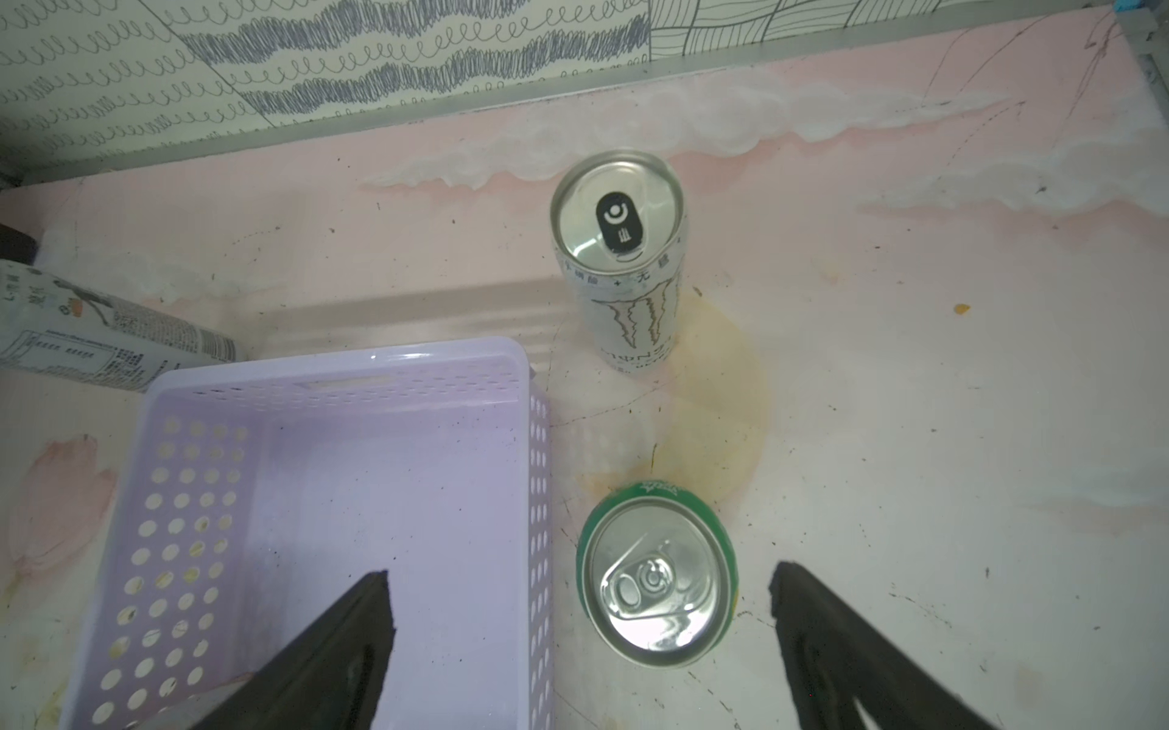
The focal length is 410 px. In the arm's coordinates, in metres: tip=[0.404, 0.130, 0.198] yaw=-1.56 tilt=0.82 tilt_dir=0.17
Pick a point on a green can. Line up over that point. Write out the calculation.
Green can: pixel (659, 574)
Going straight down, the gripper lands at: (610, 560)
Error right in the image ≈ 0.019 m
Error up in the image ≈ -0.004 m
Image right, in the arm's axes = (cos(yaw), sin(yaw)) = (cos(-1.56), sin(-1.56)) = (0.011, -1.000)
Image up, in the arm's axes = (-sin(yaw), cos(yaw)) = (1.000, 0.011)
Move = error right * image right + error up * image up = 0.019 * (0.011, -1.000) + (-0.004) * (1.000, 0.011) = (-0.004, -0.019) m
New position = tip + move = (0.404, 0.130) + (-0.004, -0.019) = (0.400, 0.111) m
Length of the move = sqrt((-0.004)^2 + (-0.019)^2) = 0.019 m
Lined up to begin with (within 0.02 m)? 0.019 < 0.02, so yes
